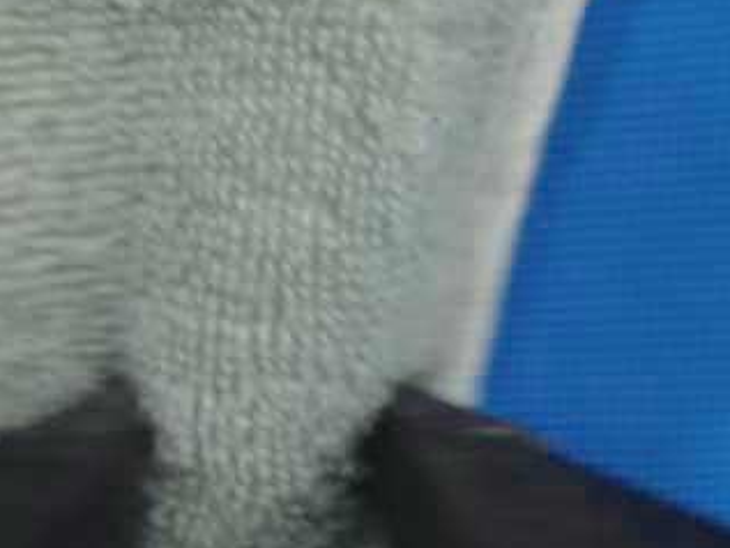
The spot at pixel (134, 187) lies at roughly 12.6 centimeters from the camera.
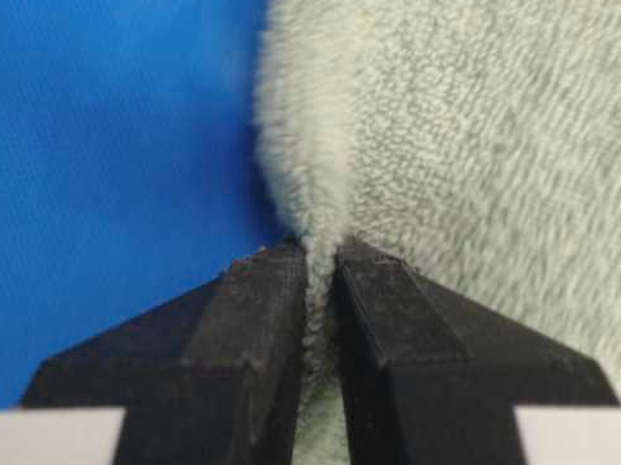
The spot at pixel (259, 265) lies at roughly 13.0 centimeters from the camera.
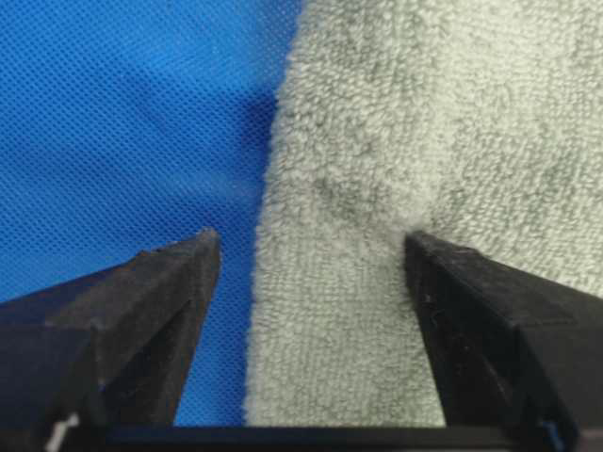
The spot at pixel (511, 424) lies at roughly 9.5 centimeters from the camera.
